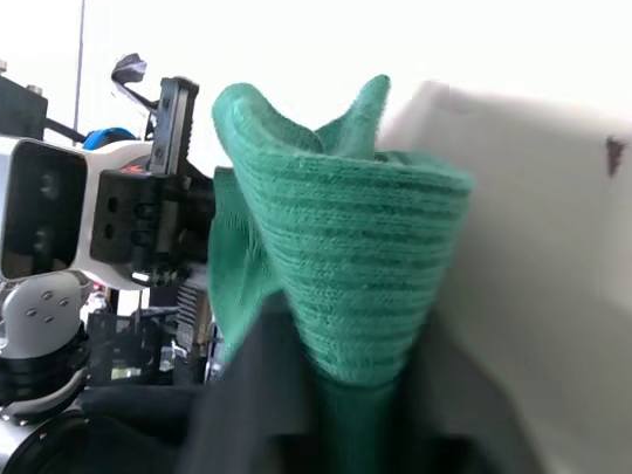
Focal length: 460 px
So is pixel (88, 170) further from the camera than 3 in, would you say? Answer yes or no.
yes
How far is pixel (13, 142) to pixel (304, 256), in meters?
around 0.119 m
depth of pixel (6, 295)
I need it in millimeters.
around 240 mm
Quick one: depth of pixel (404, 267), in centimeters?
around 6.0 cm
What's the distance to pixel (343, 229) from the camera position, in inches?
around 2.3 in
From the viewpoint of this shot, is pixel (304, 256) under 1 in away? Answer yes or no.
no
